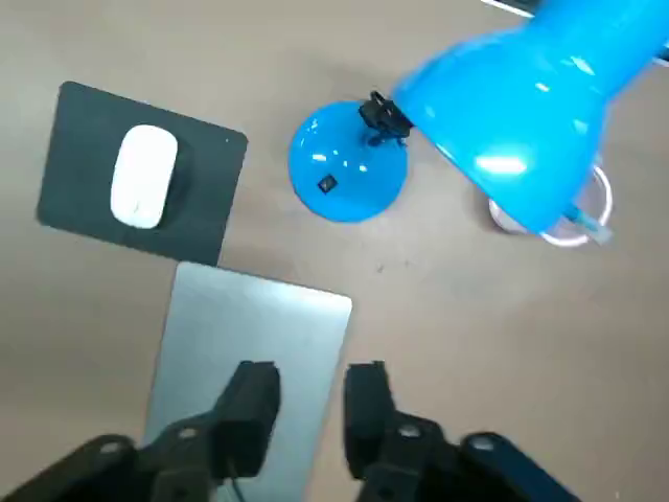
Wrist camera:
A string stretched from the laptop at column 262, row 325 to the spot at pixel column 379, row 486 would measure 425 mm.
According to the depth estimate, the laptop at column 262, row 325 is 490 mm from the camera.
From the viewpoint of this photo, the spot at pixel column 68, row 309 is 470 mm away.
